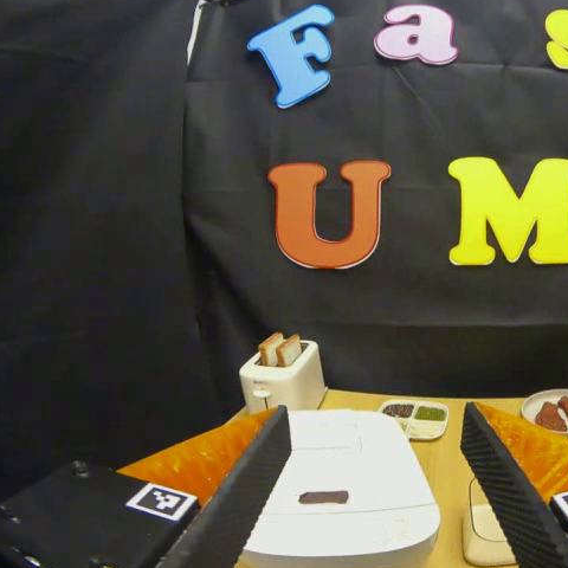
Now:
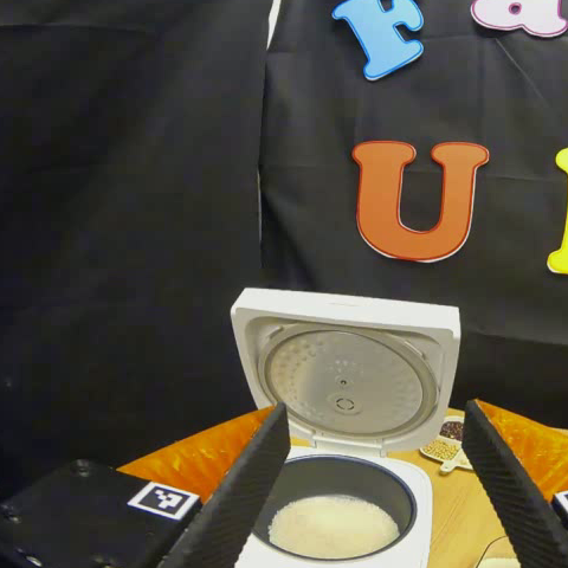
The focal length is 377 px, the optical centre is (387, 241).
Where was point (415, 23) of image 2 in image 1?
[324, 54]
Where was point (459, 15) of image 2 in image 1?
[363, 46]
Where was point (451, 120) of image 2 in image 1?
[356, 140]
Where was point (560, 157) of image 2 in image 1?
[452, 168]
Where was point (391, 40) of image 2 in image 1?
[301, 71]
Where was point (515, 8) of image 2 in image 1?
[412, 39]
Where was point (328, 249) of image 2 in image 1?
[250, 265]
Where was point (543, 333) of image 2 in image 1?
[454, 317]
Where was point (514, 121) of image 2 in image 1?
[411, 138]
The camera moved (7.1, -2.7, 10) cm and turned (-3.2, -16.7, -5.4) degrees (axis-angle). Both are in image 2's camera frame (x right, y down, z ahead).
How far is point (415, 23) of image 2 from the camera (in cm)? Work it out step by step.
In image 1: (324, 54)
Lens distortion: too large to triangulate
Estimated depth ≈ 76.8 cm
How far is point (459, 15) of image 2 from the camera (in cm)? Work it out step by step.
In image 1: (363, 46)
Lens distortion: too large to triangulate
Estimated depth ≈ 72.4 cm
